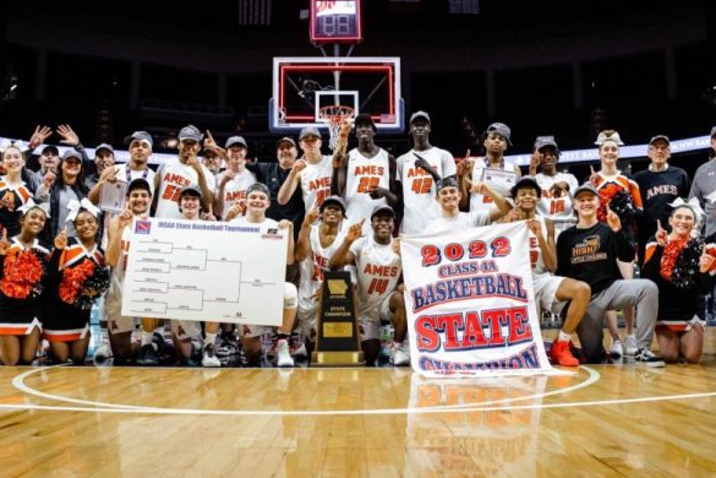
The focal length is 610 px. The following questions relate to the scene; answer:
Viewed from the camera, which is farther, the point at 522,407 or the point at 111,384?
the point at 111,384

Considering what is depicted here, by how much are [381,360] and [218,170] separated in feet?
11.6

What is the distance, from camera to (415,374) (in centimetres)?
478

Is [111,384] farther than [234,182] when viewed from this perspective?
No

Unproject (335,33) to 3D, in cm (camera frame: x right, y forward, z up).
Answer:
(-60, 1642, 554)

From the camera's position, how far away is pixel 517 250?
17.0ft

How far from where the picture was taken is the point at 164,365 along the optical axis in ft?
17.7

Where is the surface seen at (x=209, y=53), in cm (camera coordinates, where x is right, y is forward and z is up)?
(-568, 2330, 711)

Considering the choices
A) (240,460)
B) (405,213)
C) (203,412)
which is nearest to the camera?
(240,460)

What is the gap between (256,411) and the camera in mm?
3248

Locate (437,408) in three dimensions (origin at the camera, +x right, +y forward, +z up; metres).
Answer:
(0.42, 3.31, -0.90)

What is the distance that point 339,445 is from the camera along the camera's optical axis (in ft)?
8.12

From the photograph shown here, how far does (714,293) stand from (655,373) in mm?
7613

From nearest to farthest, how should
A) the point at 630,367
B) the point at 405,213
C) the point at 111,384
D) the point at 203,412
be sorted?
the point at 203,412 → the point at 111,384 → the point at 630,367 → the point at 405,213

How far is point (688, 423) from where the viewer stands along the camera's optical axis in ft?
9.42

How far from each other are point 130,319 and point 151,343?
0.30 meters

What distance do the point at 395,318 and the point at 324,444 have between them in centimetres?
298

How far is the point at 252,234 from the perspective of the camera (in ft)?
17.9

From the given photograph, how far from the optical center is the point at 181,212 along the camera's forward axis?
6235mm

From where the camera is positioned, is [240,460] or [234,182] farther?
[234,182]

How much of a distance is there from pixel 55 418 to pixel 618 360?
466 centimetres

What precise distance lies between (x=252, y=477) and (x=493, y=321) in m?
3.29

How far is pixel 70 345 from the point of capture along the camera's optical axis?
5597 mm
